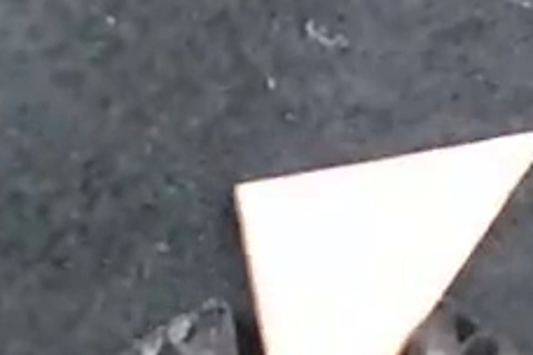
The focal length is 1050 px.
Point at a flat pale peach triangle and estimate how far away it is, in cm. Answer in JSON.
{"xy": [354, 253], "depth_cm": 11.7}
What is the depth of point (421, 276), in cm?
11.8
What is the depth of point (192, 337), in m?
0.114
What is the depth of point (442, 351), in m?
0.113
